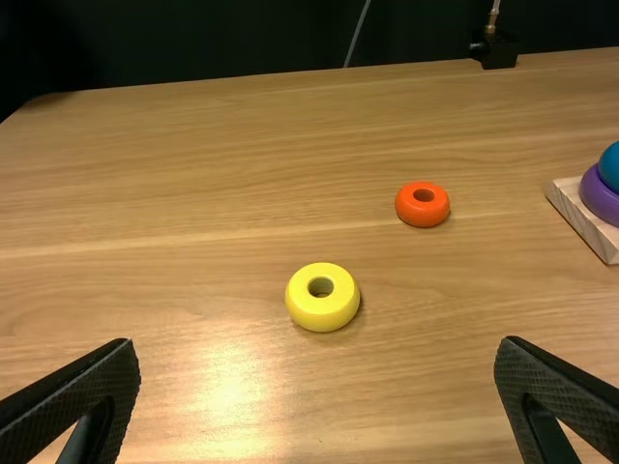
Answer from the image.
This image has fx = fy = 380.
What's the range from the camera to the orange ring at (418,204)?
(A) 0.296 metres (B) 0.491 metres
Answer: A
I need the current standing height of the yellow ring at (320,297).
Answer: 0.020 metres
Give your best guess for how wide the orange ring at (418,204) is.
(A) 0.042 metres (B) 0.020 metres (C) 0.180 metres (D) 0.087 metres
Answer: A
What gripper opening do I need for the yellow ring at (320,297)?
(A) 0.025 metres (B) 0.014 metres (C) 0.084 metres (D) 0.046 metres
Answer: D
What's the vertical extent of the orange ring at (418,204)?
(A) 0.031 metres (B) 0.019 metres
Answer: B
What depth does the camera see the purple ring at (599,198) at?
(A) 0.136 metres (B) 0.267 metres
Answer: B
